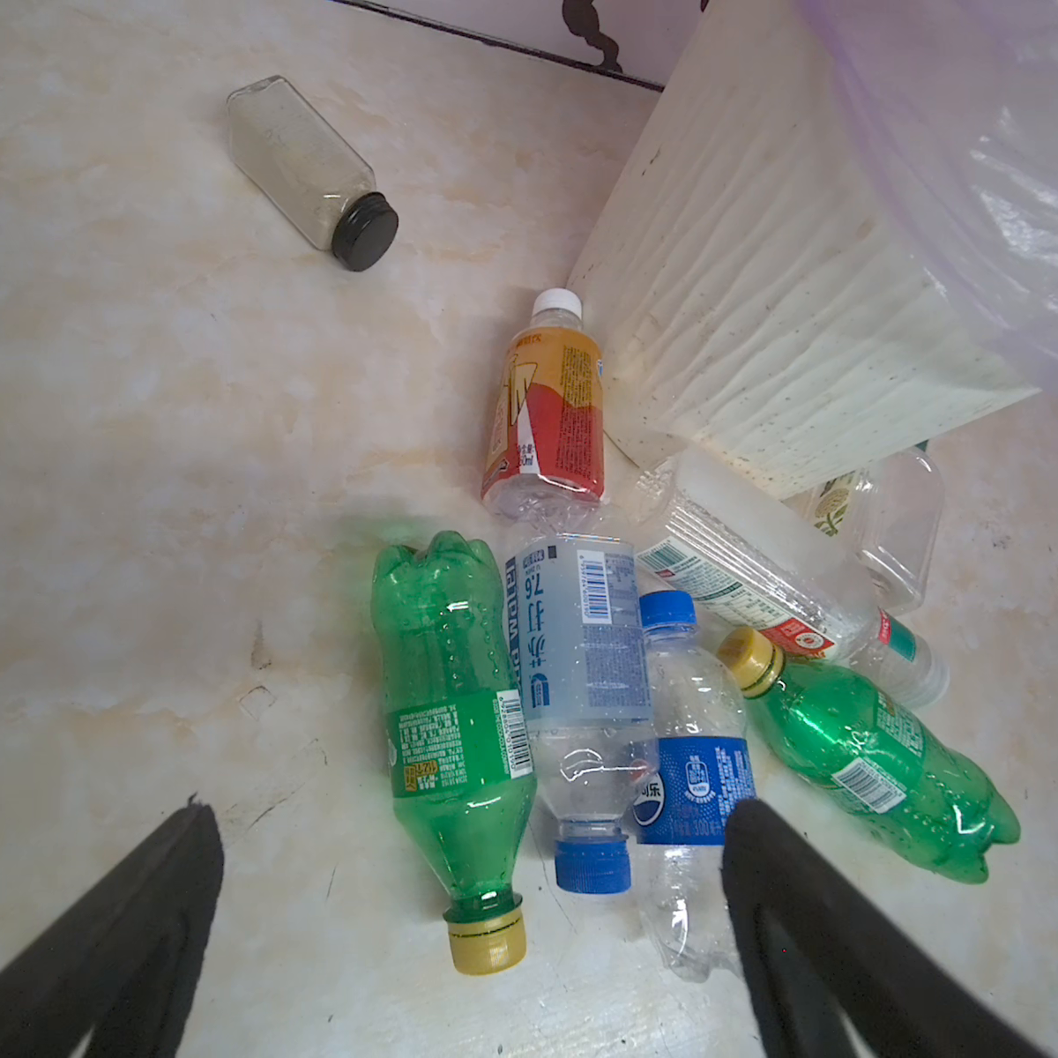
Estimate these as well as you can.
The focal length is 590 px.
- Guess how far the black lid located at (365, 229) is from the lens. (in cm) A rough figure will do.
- Approximately 34 cm
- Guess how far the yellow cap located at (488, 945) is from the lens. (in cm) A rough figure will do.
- Approximately 22 cm
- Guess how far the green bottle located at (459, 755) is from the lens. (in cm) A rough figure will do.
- Approximately 22 cm
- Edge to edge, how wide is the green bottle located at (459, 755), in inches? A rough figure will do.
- Approximately 2 in
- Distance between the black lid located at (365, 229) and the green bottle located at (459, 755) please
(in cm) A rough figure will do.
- Approximately 27 cm
